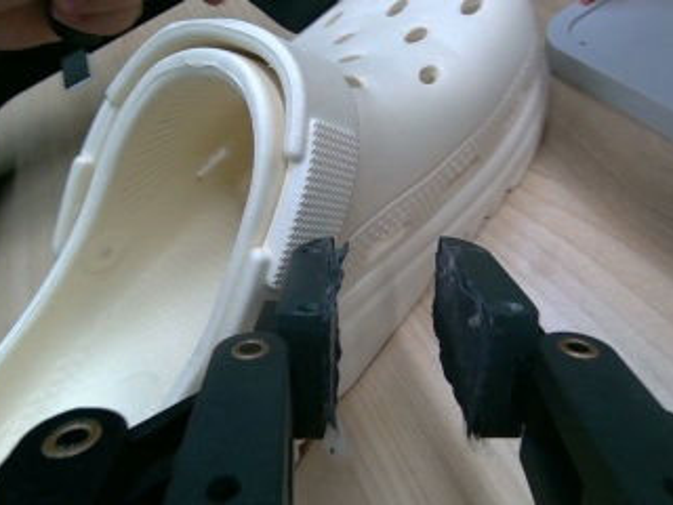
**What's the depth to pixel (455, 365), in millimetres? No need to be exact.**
Seen from the camera, pixel (455, 365) lies at a depth of 90 millimeters.

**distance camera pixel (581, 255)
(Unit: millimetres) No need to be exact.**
The camera is separated from pixel (581, 255) by 157 millimeters.

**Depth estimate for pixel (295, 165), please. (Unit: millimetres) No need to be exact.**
Looking through the camera, pixel (295, 165) is about 93 millimeters away.

